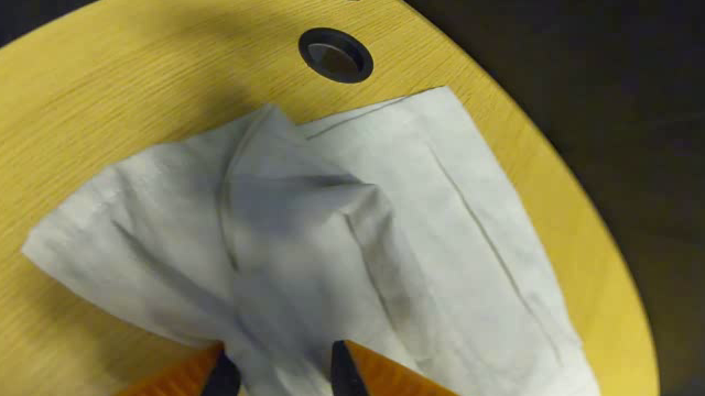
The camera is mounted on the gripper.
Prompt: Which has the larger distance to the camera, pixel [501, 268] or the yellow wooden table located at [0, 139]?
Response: Pixel [501, 268] is more distant.

